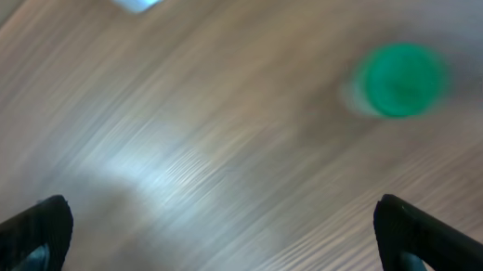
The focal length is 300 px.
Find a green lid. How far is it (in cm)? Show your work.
Position in the image: (402, 80)
Edges: (402, 43), (402, 116)
Apparent span = 116 − 43 = 73 px
Physical span ≈ 5.9 cm
Distance = focal length × physical span ÷ apparent span = 300 × 5.9 ÷ 73 = 24.2 cm
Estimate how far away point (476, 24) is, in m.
0.311
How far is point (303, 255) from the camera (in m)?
0.350
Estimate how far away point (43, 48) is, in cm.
44.8
